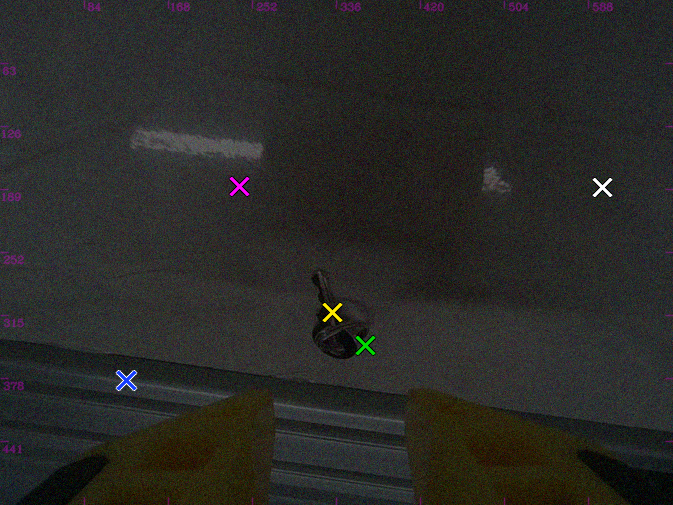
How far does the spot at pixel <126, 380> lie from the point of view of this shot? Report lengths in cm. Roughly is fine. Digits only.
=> 14
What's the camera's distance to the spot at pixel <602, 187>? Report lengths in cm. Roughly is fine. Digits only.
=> 9
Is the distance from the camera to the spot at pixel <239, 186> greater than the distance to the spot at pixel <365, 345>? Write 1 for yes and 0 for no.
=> 0
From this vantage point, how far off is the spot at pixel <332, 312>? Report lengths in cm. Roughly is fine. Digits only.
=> 11
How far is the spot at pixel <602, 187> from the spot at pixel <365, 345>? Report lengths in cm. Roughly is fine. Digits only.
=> 7
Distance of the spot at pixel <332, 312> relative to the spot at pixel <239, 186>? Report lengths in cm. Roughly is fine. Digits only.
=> 4
